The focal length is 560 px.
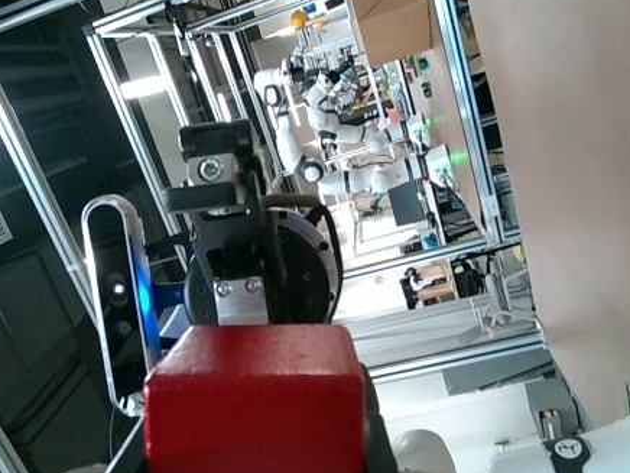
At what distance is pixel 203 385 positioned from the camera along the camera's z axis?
12.6cm

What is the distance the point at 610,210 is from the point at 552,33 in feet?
0.82

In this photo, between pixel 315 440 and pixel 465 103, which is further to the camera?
pixel 465 103

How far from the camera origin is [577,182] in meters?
0.83

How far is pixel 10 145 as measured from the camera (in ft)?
4.46

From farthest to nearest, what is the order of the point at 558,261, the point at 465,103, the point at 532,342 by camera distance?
1. the point at 465,103
2. the point at 532,342
3. the point at 558,261

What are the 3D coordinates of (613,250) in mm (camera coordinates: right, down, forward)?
(401, 19, 755)

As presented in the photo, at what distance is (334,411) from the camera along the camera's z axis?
0.12m

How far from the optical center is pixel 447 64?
192.1 centimetres

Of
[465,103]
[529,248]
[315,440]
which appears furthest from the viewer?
[465,103]

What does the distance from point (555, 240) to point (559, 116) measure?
30.3 cm

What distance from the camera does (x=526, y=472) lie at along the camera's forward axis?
79.1 cm

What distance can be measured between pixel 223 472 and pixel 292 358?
0.100ft

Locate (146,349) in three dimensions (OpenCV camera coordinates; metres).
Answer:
(-0.084, 0.056, 0.277)

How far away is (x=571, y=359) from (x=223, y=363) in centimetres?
121.1

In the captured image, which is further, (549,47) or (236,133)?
(549,47)

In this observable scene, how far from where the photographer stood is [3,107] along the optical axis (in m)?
1.34

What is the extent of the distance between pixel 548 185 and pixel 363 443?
0.97m

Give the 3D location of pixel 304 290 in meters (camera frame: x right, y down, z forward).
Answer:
(-0.005, 0.026, 0.277)

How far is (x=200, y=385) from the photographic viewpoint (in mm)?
126

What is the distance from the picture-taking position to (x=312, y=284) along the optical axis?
0.28 metres

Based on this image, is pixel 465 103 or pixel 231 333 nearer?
pixel 231 333

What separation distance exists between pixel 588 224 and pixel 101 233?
753mm
